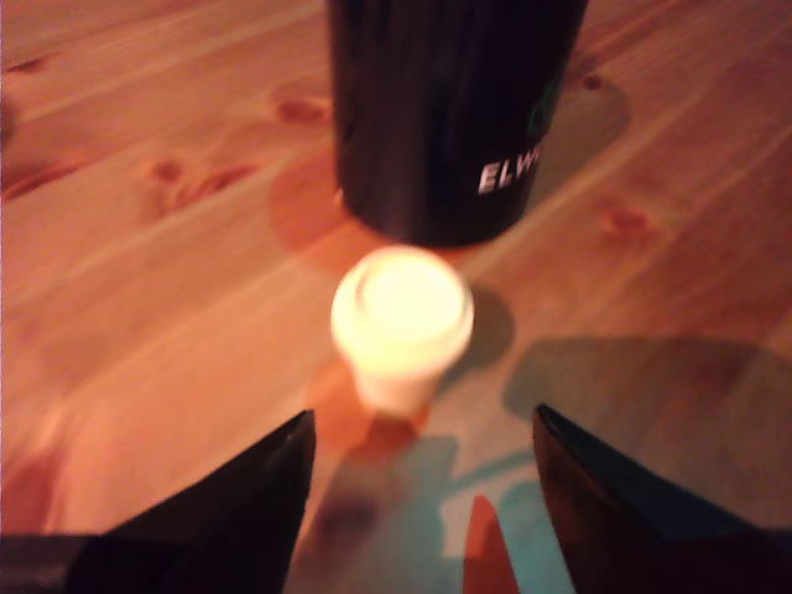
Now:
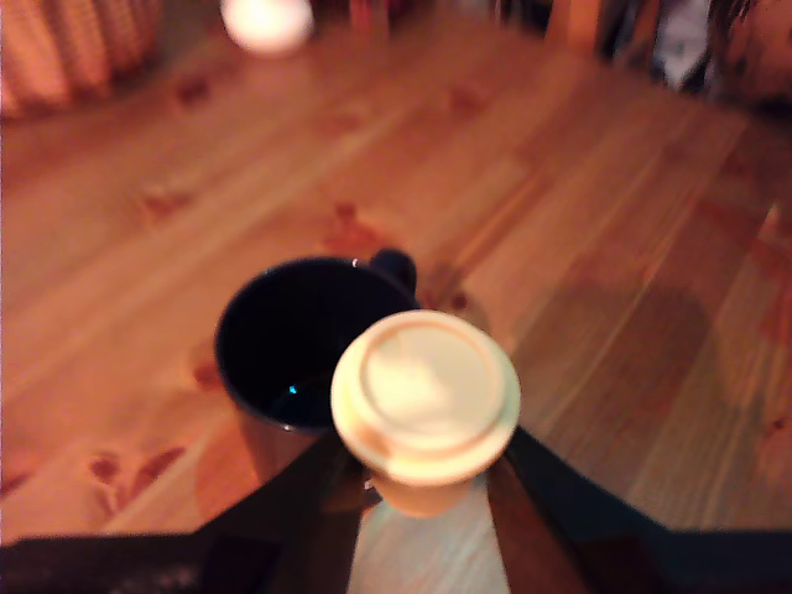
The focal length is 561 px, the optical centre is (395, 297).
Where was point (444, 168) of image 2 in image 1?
out of view
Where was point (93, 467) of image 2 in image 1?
[154, 170]
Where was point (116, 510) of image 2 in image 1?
[173, 209]
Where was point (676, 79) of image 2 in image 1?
out of view
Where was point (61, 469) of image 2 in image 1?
[118, 167]
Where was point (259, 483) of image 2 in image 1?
[343, 208]
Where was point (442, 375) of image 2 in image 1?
moved
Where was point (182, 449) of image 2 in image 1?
[256, 168]
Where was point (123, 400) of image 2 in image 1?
[194, 120]
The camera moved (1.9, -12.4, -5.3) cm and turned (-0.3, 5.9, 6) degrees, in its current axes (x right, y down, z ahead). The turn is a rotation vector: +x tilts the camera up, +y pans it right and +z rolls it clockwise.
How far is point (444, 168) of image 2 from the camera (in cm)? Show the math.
Same point in image 1: out of view, so can't triangulate
Depth ≈ 43.6 cm
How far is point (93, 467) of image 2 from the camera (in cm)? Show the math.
Same point in image 1: (154, 170)
Lens distortion: small
With the camera's turn undone = (154, 170) rotated by (0.3, -5.9, -6) degrees = (69, 190)
Shift in y = 190 - 467 = -277 px
Pixels from centre = 190 - 297 = -107 px
Depth = (focal length · move down - pixels from centre · move ahead) / shift = (561 · (-12.4) - (-107) · (-5.3)) / (-277) = (-6956.4 - 567.1) / (-277) = -7523.5 / (-277) = 27.2 cm
